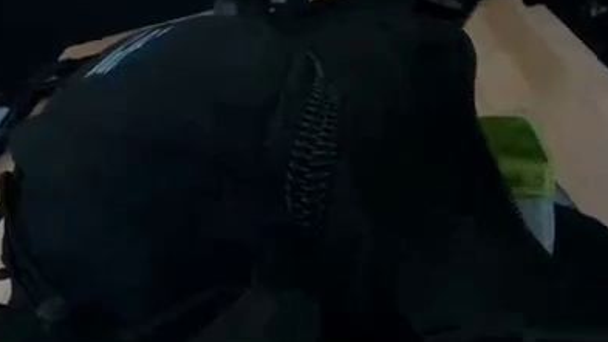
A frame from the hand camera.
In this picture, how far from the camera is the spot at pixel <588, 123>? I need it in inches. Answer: 17.8 inches.
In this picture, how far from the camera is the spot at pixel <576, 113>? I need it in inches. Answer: 18.3 inches.
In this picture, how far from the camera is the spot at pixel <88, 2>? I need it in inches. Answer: 51.7 inches.
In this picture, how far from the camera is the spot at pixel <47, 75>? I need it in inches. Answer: 30.6 inches.
